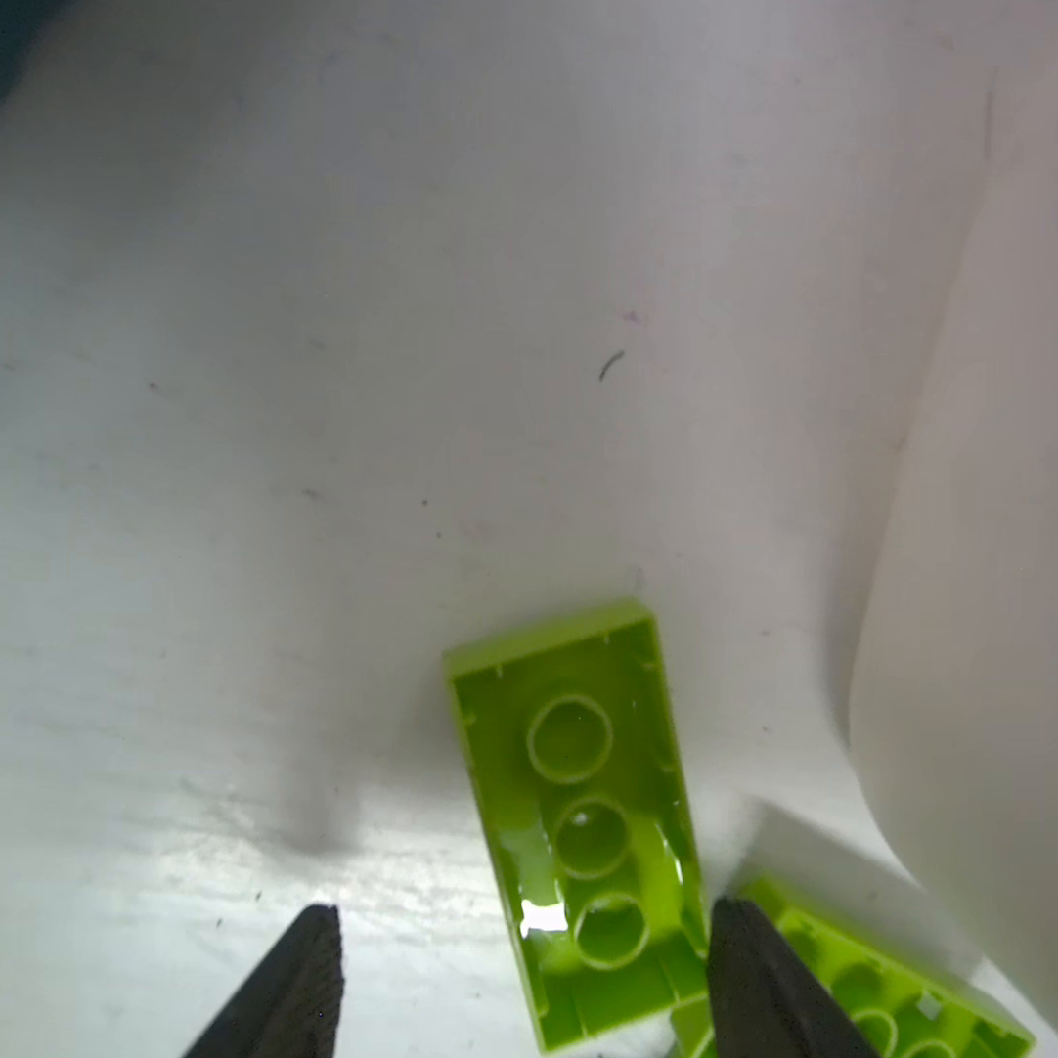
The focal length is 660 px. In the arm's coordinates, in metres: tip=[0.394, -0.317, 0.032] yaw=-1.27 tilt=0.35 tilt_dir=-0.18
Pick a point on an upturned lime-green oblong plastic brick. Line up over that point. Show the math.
Upturned lime-green oblong plastic brick: pixel (577, 819)
Spot straight below the gripper: (515, 894)
Gap right in the image ≈ 0.010 m
Gap up in the image ≈ 0.012 m
Image right, in the arm's axes = (cos(yaw), sin(yaw)) = (cos(-1.27), sin(-1.27)) = (0.296, -0.955)
Image up, in the arm's axes = (-sin(yaw), cos(yaw)) = (0.955, 0.296)
Move = gap right × image right + gap up × image up = 0.010 × (0.296, -0.955) + 0.012 × (0.955, 0.296) = (0.014, -0.006) m
Target = tip + move = (0.394, -0.317) + (0.014, -0.006) = (0.408, -0.323) m
Length of the move = √(0.014² + (-0.006)²) = 0.015 m
Lined up before the move (within 0.02 m)? 0.015 < 0.02, so yes
